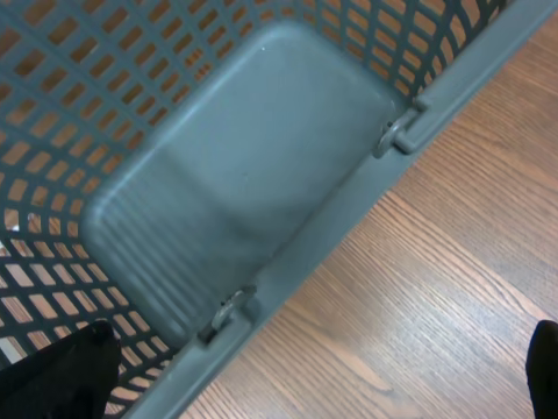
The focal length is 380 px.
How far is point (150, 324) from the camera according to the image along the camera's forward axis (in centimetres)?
42.2

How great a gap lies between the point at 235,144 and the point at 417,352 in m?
0.303

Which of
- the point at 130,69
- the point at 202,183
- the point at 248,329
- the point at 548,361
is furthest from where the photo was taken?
the point at 202,183

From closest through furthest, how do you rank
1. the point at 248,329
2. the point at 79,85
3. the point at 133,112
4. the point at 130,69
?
the point at 248,329, the point at 79,85, the point at 130,69, the point at 133,112

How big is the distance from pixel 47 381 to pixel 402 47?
37.1cm

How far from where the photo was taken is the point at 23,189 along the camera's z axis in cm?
37.4

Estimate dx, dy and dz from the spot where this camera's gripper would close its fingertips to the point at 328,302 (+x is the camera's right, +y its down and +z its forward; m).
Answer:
(0.048, 0.066, 0.313)

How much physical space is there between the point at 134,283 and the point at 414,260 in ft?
1.025

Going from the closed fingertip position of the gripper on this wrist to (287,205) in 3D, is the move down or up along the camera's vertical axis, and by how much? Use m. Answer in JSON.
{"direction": "up", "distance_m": 0.039}

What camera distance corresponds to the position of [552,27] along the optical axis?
0.422m

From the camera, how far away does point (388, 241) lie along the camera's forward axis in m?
0.408

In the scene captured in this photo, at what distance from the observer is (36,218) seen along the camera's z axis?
391mm

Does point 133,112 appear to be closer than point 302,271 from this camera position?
No

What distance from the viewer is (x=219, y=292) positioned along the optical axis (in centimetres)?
41.7

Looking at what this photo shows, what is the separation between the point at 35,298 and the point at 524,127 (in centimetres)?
52.3

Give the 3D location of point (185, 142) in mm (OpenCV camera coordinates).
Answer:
(-110, -79, 457)

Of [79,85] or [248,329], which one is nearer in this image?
[248,329]

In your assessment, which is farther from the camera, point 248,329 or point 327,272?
point 327,272

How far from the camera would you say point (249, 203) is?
0.431m

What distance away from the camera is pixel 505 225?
38.7 cm

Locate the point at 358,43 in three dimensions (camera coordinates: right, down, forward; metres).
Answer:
(0.086, -0.178, 0.401)

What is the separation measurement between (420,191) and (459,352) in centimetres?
17.3

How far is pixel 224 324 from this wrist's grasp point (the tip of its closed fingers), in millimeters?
58

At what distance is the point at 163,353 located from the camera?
0.383 metres

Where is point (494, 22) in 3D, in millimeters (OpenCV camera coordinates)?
(83, -72, 139)

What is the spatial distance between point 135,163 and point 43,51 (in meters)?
0.164

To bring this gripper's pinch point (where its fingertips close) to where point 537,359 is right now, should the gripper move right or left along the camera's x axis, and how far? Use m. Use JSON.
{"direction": "right", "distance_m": 0.055}
